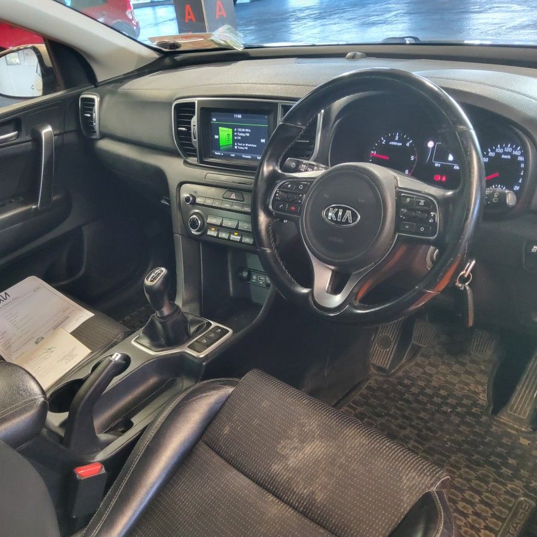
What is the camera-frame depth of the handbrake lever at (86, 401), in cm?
91.0
